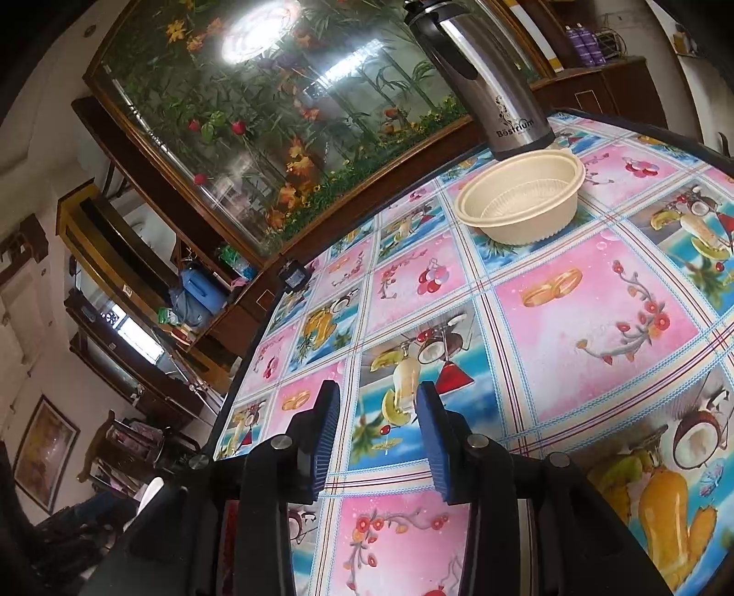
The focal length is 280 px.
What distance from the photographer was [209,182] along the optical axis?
4.000 feet

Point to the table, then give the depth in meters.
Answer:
[597,330], 0.137 meters

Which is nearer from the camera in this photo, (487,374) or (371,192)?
(487,374)

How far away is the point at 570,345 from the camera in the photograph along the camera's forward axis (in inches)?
5.75

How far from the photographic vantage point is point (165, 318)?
1661 millimetres

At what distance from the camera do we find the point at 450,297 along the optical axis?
0.842 feet

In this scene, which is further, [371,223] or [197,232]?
[197,232]

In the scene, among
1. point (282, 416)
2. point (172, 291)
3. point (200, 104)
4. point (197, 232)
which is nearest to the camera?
point (282, 416)

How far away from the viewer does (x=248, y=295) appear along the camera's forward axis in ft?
4.841

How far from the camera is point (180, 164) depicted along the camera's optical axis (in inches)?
44.72

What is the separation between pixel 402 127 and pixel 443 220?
38.19 inches

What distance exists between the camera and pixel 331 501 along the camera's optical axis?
0.181 meters

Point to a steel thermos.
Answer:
(486, 78)

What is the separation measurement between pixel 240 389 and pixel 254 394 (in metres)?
0.081

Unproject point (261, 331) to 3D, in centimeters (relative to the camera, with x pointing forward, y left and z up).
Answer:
(59.5, 25.3, -3.7)

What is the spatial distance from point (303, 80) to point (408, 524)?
56.18 inches

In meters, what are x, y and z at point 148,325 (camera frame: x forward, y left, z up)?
(1.763, 1.849, -0.087)

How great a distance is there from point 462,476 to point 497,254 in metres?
0.229

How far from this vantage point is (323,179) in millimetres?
1236

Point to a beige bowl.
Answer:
[523, 202]
